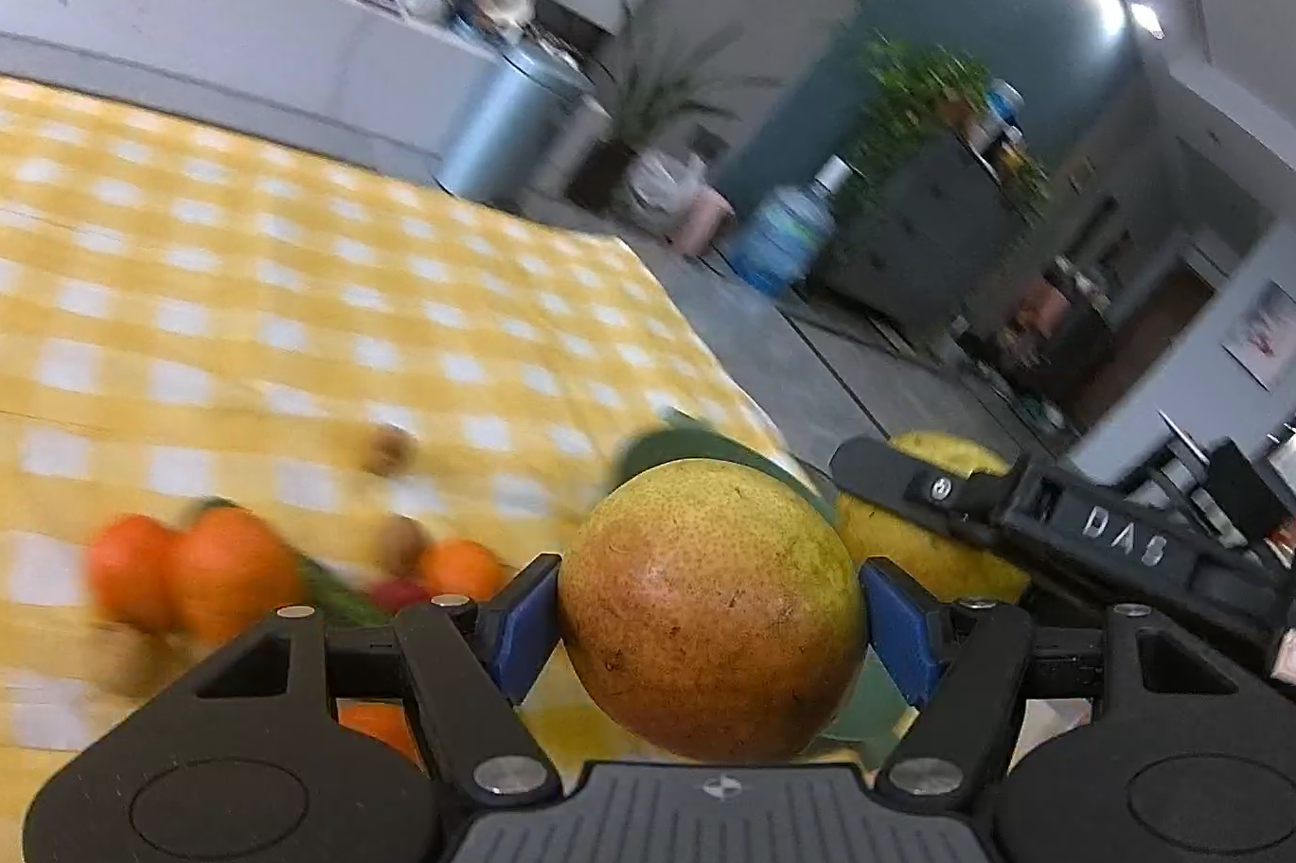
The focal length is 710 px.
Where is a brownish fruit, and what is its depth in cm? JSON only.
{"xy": [709, 596], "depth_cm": 11.3}
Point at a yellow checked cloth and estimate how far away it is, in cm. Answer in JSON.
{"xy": [194, 310], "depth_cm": 29.8}
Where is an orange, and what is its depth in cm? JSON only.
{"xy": [231, 566], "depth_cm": 16.9}
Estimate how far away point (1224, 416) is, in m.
3.511
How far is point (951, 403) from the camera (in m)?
3.399
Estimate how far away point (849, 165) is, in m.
2.563
